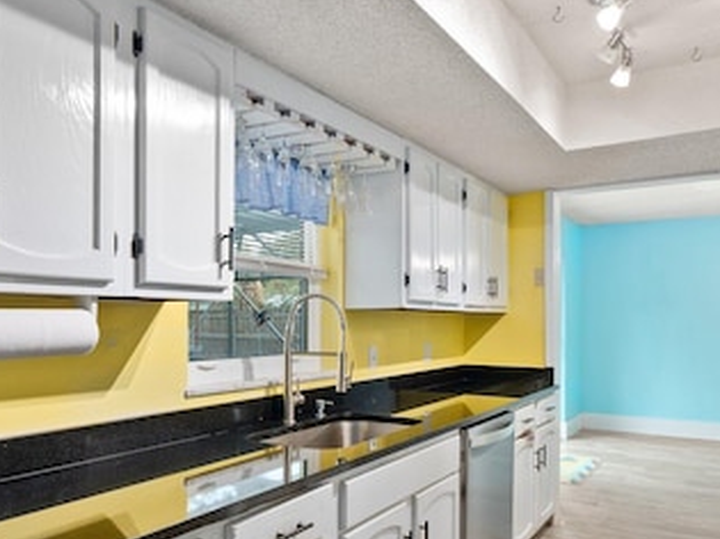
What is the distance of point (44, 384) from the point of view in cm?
173

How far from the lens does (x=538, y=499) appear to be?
343 cm

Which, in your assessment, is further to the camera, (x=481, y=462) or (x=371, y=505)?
(x=481, y=462)

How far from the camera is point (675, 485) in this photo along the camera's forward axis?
15.3 feet

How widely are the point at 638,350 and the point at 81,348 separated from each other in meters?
6.47

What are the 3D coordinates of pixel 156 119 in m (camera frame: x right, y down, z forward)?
(-0.55, -0.40, 1.76)

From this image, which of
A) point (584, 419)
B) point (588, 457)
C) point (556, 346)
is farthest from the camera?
point (584, 419)

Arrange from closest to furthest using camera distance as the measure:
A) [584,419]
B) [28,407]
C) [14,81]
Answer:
1. [14,81]
2. [28,407]
3. [584,419]

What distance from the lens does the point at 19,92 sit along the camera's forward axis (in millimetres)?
1427

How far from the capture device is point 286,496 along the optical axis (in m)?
1.55

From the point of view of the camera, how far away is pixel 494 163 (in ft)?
11.8

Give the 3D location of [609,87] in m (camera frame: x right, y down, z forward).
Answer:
(1.28, -0.92, 3.25)

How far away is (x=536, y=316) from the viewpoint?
419cm

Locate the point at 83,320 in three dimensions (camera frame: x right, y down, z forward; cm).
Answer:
(-71, 14, 161)

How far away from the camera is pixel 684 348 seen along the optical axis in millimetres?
6557

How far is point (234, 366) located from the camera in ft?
7.91

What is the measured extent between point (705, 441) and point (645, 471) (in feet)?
5.37

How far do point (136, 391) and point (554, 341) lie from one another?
2977 mm

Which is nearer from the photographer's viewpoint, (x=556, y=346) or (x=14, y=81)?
(x=14, y=81)

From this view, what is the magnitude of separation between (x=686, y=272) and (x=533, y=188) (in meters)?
3.37

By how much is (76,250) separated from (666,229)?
6583 millimetres

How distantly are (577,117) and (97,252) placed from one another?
2.63 m
